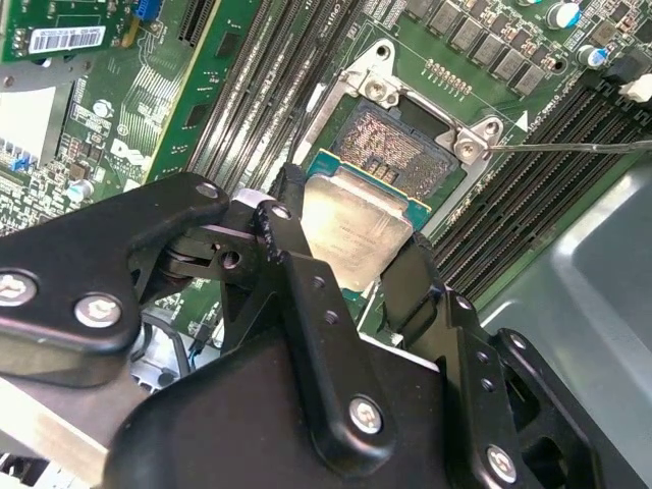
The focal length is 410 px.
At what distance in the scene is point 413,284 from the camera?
134 mm

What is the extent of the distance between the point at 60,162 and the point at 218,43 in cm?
10.9

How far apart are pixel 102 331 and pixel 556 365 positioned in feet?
0.555

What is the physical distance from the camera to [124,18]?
14.4 centimetres

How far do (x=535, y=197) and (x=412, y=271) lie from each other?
0.282ft

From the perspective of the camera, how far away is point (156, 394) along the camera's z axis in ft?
0.192

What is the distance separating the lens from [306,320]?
7.4 centimetres

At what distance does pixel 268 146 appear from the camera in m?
0.180

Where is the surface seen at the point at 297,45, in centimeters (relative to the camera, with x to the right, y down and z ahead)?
(-1.0, -7.8, 15.9)

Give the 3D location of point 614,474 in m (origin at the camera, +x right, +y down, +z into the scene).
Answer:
(0.059, 0.047, 0.081)

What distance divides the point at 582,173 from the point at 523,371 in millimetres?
116

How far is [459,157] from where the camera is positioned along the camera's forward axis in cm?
17.1

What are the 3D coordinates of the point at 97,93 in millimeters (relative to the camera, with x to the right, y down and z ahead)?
(-100, -66, 176)

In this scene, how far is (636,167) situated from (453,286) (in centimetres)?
9.6

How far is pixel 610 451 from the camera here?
87 millimetres

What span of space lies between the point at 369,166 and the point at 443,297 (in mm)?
79

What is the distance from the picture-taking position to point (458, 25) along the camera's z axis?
0.149 meters

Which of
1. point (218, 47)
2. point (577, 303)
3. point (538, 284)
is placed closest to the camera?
point (218, 47)

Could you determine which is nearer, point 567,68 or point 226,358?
point 226,358

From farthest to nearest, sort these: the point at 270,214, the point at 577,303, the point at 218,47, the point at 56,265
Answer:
the point at 577,303
the point at 218,47
the point at 270,214
the point at 56,265

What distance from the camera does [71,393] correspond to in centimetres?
5.6

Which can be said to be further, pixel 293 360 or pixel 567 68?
pixel 567 68
